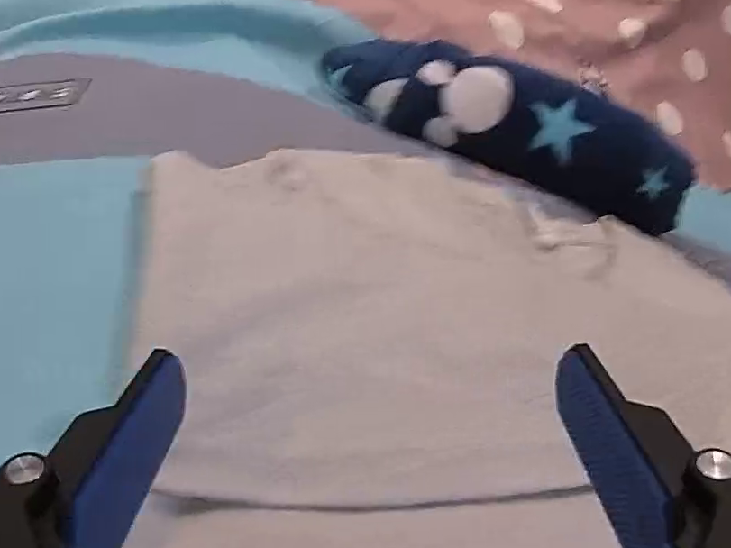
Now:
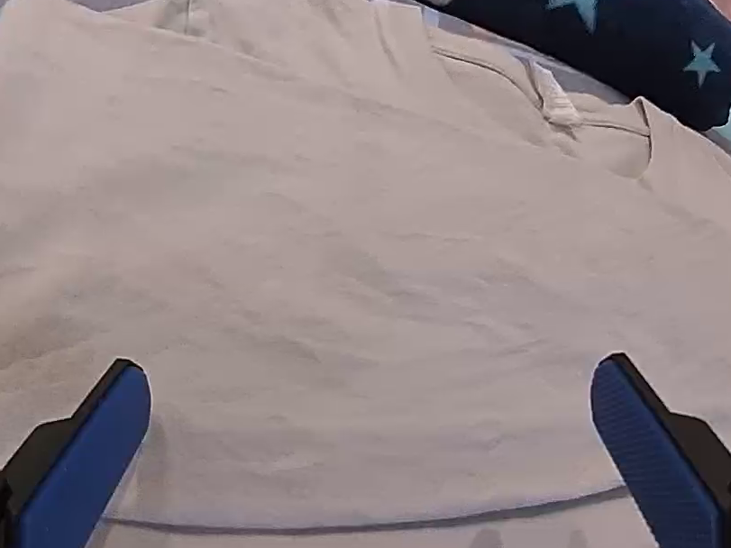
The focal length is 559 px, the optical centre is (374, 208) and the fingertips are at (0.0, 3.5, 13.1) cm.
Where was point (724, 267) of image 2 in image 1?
[672, 341]
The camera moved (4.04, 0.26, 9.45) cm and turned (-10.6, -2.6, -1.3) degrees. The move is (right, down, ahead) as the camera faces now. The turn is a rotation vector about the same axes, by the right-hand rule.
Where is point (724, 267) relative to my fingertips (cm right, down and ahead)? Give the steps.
Match in image 1: (672, 341)
Lens distortion: too large to triangulate
Estimated depth ≈ 24.4 cm
Right of the camera ≈ 17.9 cm
Down from the camera ≈ 3.0 cm
Offset = (right, down, depth) − fingertips = (17.9, 3.0, 24.4) − (0.0, 3.5, 13.1) = (17.9, -0.5, 11.3) cm
Between the fingers? no
